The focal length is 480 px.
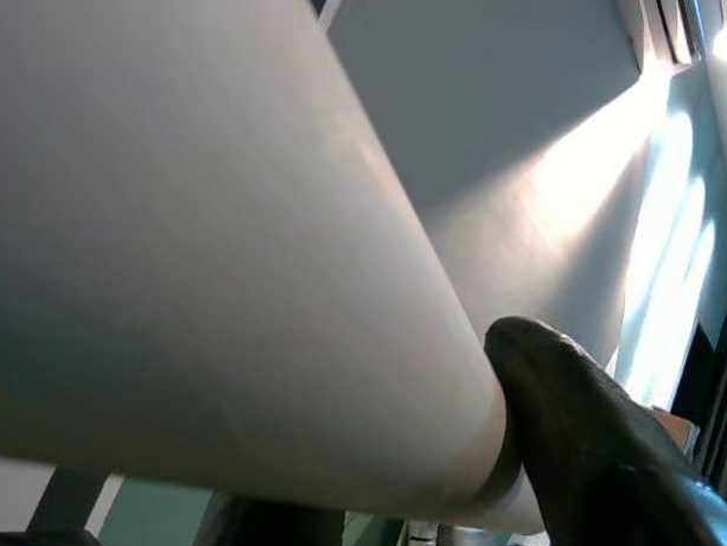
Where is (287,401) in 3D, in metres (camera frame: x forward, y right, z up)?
(0.075, -0.012, -0.020)

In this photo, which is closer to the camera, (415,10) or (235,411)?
(235,411)

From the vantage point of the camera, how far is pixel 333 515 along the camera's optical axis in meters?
0.076

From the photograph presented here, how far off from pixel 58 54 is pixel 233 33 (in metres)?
0.019

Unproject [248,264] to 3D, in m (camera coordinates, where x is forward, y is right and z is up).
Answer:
(0.064, -0.015, 0.001)

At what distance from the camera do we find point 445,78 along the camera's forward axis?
0.835 meters

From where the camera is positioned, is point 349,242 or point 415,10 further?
point 415,10

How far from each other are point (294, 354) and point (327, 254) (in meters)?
0.017

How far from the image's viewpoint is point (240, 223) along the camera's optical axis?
6.2 cm

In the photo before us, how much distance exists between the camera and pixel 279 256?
0.064 m

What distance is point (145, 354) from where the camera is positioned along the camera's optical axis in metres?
0.064

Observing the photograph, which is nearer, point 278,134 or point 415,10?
point 278,134

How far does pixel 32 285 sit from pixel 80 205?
0.011 meters

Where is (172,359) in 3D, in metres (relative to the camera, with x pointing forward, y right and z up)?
(0.066, -0.026, -0.012)

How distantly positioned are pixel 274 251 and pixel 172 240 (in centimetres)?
1.3

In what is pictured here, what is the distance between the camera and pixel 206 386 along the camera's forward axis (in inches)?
2.75

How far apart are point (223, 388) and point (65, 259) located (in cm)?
2.8

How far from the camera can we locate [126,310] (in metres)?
0.061

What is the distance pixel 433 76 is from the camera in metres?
0.827

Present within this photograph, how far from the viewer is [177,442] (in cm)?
7.5
